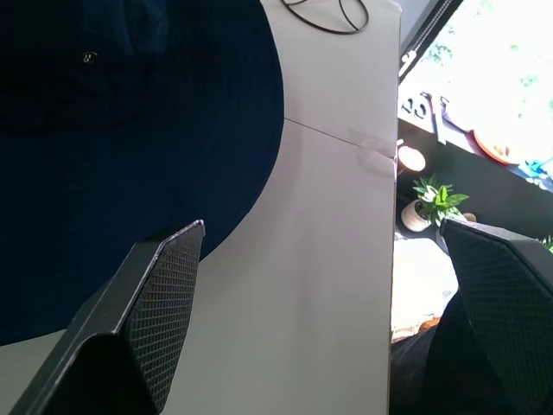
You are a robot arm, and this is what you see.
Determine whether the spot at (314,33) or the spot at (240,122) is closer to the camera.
the spot at (240,122)
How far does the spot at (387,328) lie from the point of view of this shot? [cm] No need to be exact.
about 29 cm
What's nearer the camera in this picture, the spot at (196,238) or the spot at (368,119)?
the spot at (196,238)
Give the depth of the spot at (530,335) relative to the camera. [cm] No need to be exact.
about 6 cm
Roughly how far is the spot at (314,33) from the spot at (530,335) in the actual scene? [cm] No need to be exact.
about 50 cm
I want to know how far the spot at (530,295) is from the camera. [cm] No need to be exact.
about 6 cm
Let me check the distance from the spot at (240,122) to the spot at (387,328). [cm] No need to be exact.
about 21 cm
